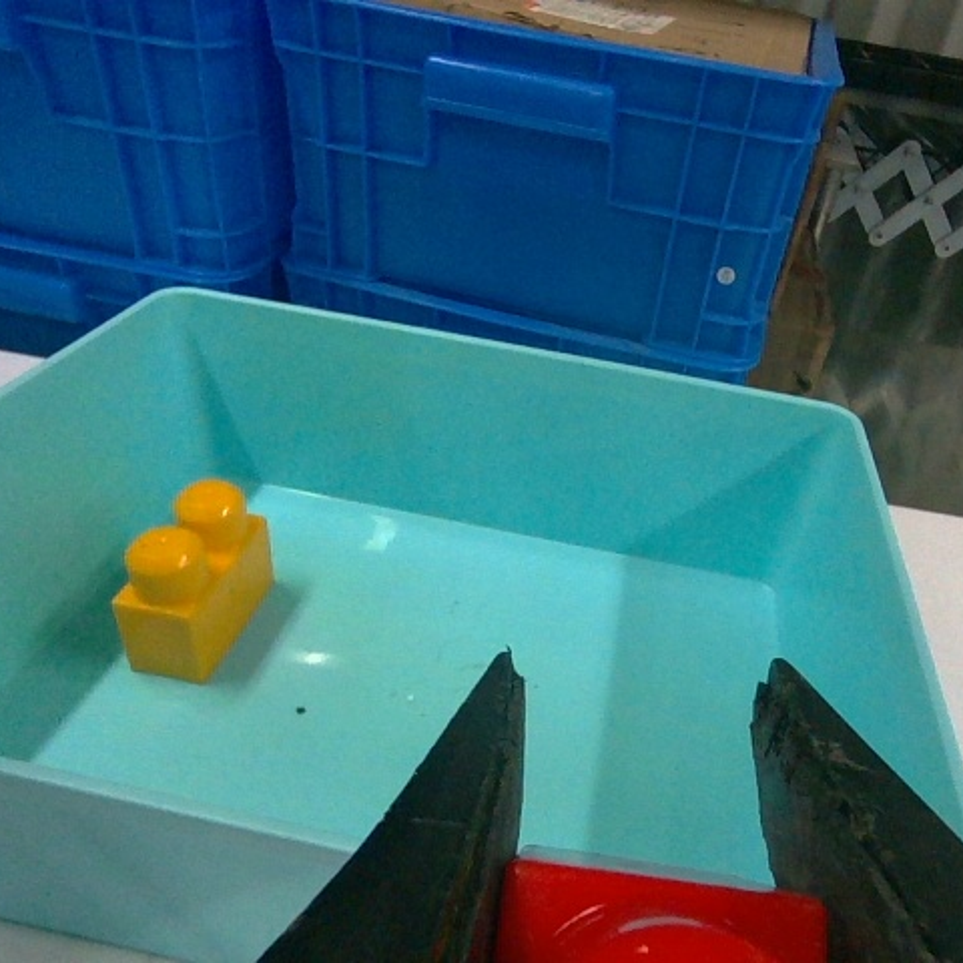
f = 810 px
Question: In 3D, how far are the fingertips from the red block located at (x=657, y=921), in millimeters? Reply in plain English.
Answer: Roughly 33 mm.

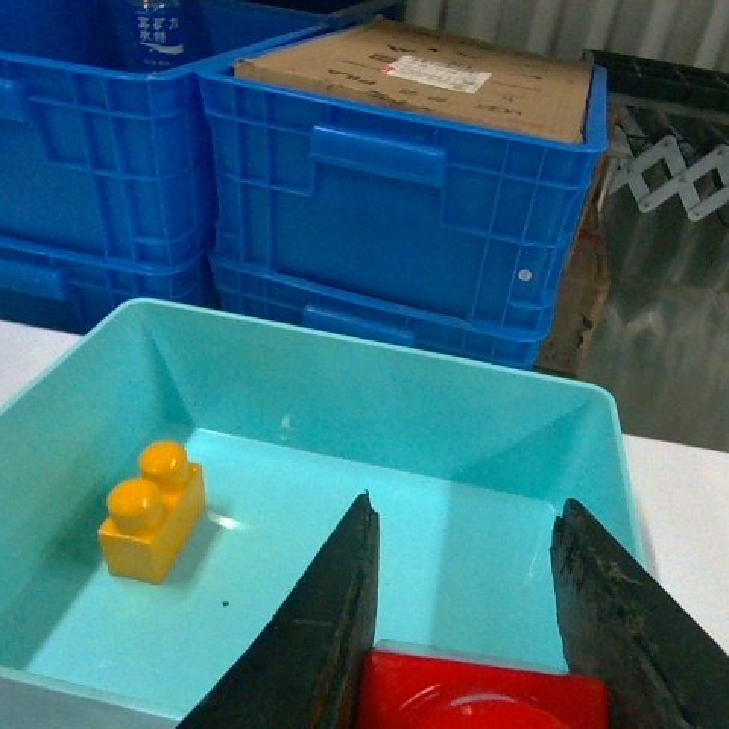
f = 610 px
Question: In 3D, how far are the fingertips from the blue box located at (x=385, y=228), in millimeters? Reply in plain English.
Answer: Roughly 421 mm.

